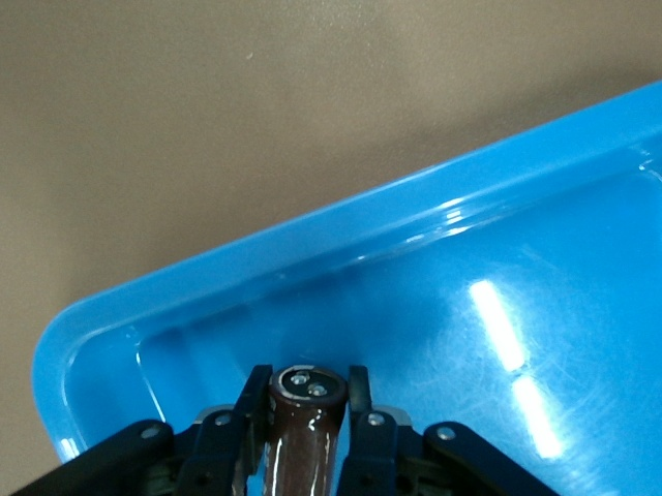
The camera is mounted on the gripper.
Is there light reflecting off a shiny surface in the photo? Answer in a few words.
Yes, there is
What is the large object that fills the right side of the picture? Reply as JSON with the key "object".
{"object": "blue plastic tray"}
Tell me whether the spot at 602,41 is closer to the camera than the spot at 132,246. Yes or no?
yes
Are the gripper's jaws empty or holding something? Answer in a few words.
Holding something
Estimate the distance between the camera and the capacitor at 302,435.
approx. 13.4 centimetres
